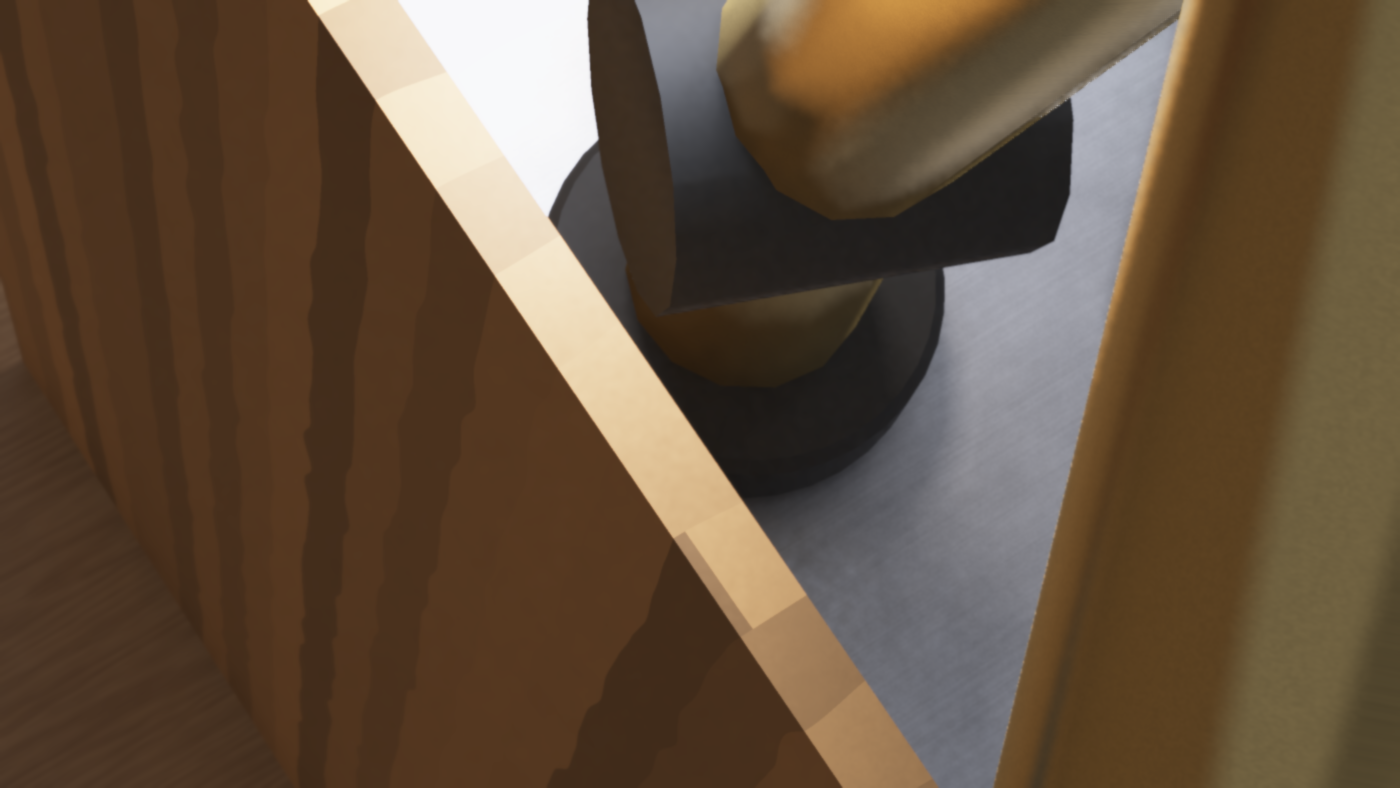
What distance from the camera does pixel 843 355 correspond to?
36.56 inches

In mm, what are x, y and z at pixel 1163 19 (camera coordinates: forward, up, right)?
(558, 73, 90)

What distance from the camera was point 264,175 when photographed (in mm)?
901

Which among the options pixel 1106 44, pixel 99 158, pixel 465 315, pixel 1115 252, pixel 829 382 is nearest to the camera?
pixel 1106 44

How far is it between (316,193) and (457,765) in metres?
0.41

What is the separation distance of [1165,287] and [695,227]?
415 millimetres

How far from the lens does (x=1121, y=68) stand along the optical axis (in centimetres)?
101.4

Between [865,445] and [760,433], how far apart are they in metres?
0.04

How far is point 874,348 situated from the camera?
0.93 meters

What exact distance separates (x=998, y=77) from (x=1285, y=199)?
27.6 cm

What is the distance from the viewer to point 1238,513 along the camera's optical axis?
13.12 inches

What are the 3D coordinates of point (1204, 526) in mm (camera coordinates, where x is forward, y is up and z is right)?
(337, -16, 59)

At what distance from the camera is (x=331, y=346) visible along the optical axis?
954 millimetres

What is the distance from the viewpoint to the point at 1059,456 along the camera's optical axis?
966 mm

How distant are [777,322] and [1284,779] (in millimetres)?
535

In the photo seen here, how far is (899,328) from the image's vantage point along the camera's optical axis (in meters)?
0.93

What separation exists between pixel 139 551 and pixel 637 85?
1.14 m

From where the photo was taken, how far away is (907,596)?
0.94 metres

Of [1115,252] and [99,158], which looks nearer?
[1115,252]

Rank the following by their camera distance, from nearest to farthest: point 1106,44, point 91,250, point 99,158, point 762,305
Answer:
point 1106,44 < point 762,305 < point 99,158 < point 91,250

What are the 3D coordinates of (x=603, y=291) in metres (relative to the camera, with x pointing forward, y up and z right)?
(0.924, 0.033, -0.031)

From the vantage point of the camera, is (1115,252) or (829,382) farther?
(1115,252)
